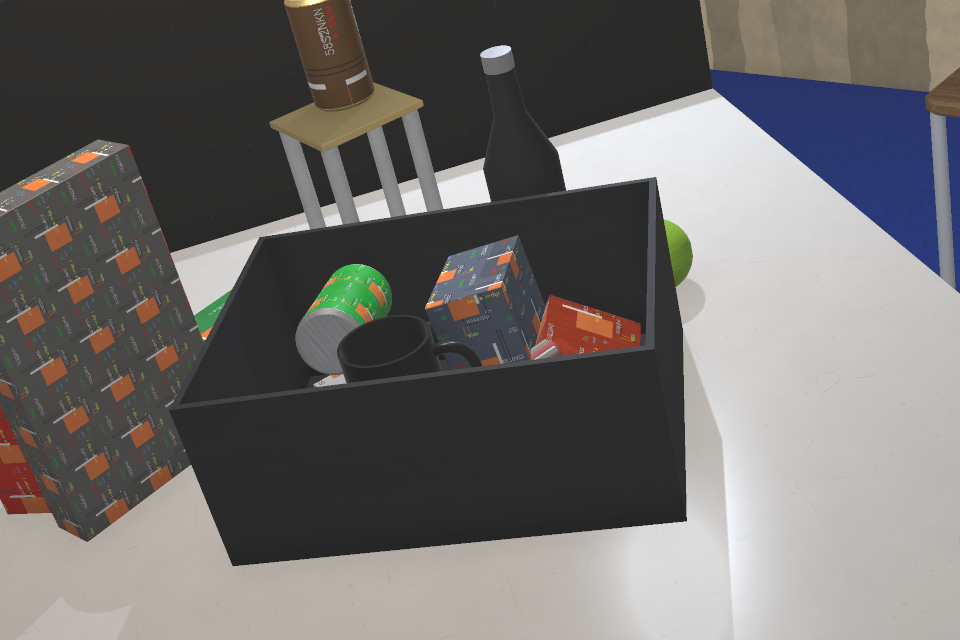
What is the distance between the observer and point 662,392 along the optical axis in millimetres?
1070

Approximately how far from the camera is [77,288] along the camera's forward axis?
4.064 feet

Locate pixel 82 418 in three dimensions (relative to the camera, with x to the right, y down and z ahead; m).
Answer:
(-0.365, 0.090, 1.268)

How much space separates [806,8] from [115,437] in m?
3.02

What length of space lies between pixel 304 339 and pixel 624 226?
0.33m

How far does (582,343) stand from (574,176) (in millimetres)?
512

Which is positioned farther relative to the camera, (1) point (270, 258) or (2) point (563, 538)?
(1) point (270, 258)

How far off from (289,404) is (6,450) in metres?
0.37

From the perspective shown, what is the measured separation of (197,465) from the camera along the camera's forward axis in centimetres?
116.1

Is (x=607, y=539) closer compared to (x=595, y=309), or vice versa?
(x=607, y=539)

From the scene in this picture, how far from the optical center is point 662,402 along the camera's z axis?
107.5 centimetres

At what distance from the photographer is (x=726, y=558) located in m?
1.08

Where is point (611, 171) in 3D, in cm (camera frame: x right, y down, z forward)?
(16.5, -18.7, 173.7)

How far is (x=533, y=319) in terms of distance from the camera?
1.25m

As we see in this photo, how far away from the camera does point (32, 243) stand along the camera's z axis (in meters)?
1.20

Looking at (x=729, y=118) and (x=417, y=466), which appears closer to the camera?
(x=417, y=466)

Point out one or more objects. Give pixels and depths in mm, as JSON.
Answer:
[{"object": "box", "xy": [488, 304], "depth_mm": 1183}]

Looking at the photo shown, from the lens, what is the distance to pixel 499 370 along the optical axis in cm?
107.6
